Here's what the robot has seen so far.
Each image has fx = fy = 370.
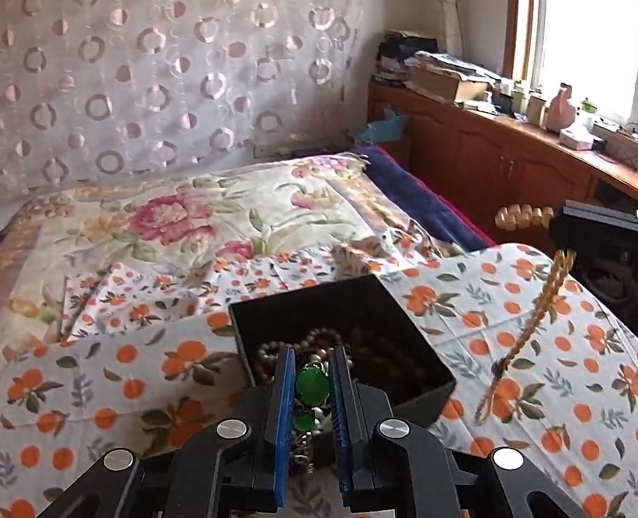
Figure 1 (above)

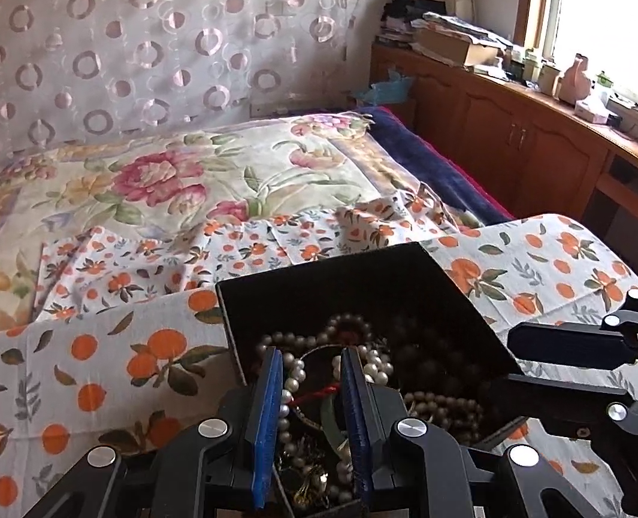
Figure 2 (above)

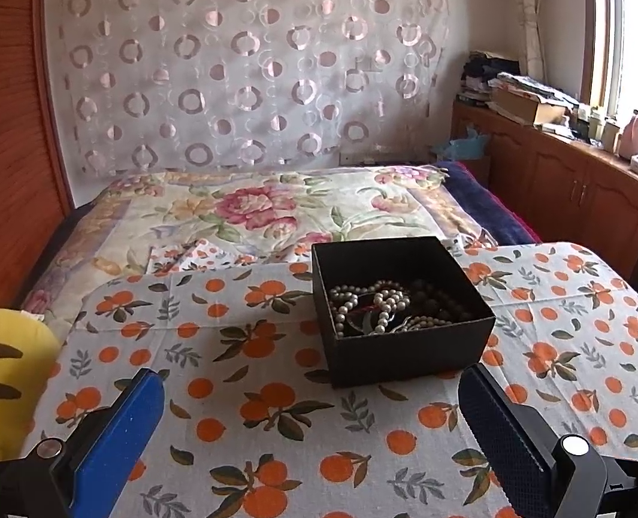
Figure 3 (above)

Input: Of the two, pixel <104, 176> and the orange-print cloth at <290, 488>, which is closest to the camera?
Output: The orange-print cloth at <290, 488>.
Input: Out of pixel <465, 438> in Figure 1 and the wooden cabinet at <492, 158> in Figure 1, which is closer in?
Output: Pixel <465, 438> in Figure 1.
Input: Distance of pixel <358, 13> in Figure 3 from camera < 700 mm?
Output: No.
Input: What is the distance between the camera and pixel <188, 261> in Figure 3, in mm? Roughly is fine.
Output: 877 mm.
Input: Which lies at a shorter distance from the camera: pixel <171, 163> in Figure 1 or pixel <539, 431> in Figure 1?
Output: Pixel <539, 431> in Figure 1.
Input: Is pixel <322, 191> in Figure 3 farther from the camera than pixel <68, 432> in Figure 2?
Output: Yes.
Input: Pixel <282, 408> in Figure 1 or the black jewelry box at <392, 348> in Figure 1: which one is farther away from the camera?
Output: The black jewelry box at <392, 348> in Figure 1.
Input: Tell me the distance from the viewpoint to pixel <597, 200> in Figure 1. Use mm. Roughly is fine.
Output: 1055 mm.
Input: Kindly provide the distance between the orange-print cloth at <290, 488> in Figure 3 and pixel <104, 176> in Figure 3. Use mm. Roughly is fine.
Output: 2259 mm.
